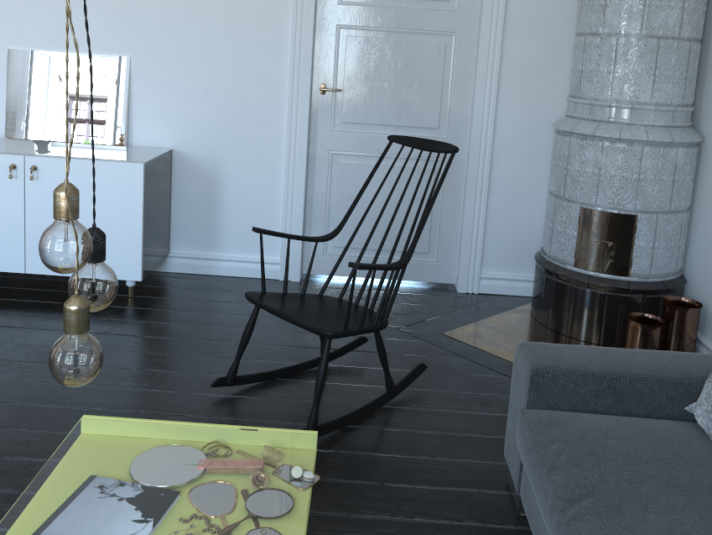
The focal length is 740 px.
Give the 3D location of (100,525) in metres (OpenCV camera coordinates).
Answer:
(-3.00, 2.98, 9.13)

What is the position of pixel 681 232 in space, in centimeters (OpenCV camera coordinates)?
(161, -18, 367)

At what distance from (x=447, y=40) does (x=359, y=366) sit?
1.92 metres

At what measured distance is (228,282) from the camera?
4.27m

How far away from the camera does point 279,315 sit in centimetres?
275

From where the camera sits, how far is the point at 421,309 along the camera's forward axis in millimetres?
4057

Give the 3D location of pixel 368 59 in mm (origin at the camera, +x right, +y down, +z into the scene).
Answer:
(72, -1173, 4072)

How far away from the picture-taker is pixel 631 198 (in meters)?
3.53

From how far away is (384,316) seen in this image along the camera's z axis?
2892 mm

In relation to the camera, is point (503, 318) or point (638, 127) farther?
point (503, 318)

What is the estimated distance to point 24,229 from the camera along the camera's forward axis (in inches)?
148

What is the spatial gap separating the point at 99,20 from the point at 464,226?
2.37 meters

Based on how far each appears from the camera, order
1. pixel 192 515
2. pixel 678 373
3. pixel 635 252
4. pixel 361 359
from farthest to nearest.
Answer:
pixel 192 515 > pixel 635 252 > pixel 361 359 > pixel 678 373

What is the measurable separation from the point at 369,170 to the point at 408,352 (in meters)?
1.23

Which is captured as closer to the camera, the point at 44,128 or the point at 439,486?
the point at 439,486

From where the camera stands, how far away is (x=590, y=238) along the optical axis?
12.0ft

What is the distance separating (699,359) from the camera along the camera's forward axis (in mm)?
2331

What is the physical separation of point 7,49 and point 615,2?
129 inches

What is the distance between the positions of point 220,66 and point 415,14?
113cm

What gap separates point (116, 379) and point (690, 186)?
9.20ft

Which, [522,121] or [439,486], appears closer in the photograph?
[439,486]

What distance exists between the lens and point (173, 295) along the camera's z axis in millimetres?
4012

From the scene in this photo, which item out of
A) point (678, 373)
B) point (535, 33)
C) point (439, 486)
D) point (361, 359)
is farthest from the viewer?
point (535, 33)
